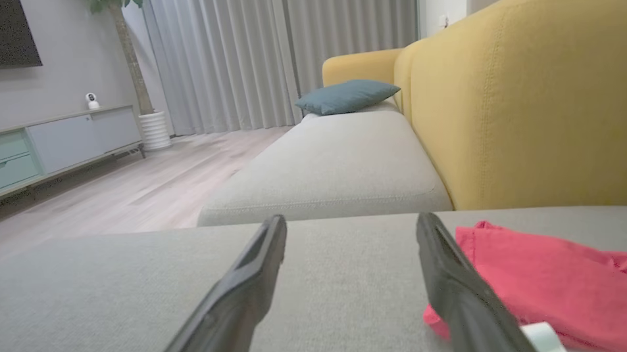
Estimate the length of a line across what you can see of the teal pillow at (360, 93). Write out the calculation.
Physical size: about 52.5 cm
Edge pixels: (302, 109), (393, 85)
Size in pixels = sqrt((393 - 302)^2 + (109 - 85)^2) = 94 px
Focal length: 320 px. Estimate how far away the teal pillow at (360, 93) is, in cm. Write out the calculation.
Depth = focal length * physical size / size in pixels = 320 * 52.5 / 94 = 178.7 cm
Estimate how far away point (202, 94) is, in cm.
381.6
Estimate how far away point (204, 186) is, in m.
1.966
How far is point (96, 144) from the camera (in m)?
2.447
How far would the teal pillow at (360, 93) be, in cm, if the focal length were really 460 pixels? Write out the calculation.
Depth = focal length * physical size / size in pixels = 460 * 52.5 / 94 = 256.9 cm
